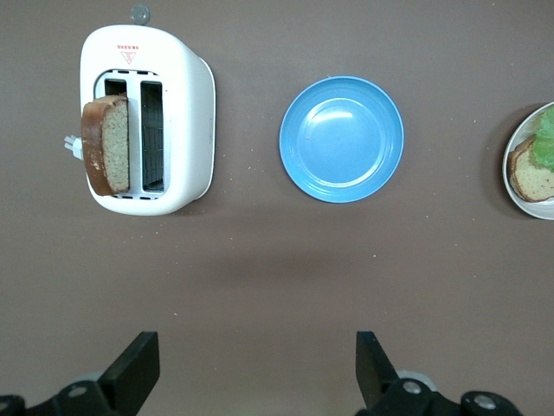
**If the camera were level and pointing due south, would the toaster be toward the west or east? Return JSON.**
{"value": "east"}

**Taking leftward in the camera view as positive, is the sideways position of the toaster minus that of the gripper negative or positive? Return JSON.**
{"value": "positive"}

